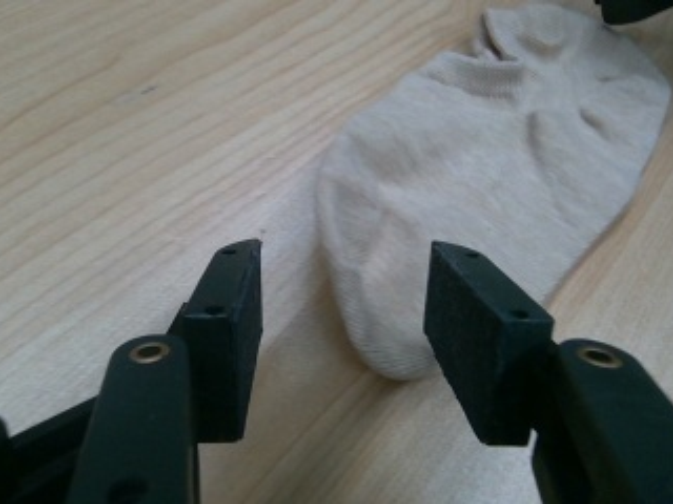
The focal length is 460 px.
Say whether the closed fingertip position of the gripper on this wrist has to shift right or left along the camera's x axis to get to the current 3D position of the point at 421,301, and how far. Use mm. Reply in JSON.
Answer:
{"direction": "right", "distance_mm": 20}

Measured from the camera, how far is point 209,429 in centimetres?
7.2

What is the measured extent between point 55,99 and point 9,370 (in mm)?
94

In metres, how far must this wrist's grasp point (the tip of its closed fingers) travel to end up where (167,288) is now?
0.048

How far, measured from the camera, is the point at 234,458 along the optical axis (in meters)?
0.105

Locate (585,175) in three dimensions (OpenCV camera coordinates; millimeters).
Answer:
(82, -25, 157)

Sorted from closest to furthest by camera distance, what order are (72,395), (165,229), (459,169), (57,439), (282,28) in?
(57,439)
(72,395)
(165,229)
(459,169)
(282,28)

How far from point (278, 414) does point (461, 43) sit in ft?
0.548

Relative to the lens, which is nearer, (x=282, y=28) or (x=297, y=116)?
(x=297, y=116)

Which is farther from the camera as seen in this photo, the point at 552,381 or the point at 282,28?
the point at 282,28

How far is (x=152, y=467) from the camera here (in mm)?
46

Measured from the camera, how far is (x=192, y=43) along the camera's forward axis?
0.567ft

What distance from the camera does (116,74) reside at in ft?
0.522

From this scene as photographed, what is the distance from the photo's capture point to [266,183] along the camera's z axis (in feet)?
0.474

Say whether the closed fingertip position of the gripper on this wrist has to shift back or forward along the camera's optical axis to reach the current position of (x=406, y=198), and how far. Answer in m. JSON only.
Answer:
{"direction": "forward", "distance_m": 0.030}

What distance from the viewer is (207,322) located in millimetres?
69

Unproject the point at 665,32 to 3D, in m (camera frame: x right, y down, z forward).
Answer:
(0.149, -0.100, 0.218)

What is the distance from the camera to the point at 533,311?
0.073 metres

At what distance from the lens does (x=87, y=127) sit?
0.145 metres

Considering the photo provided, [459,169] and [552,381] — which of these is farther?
[459,169]

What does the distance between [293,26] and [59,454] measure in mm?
176

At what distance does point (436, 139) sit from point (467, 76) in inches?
1.51

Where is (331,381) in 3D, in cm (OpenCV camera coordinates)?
(-0.2, 3.3, 11.7)

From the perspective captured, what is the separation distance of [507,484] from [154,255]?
0.108 meters

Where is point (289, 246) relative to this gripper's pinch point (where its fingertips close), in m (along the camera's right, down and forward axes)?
(-0.015, -0.009, 0.021)

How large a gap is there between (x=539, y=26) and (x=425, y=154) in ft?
0.280

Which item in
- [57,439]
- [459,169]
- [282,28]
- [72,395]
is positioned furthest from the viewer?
[282,28]
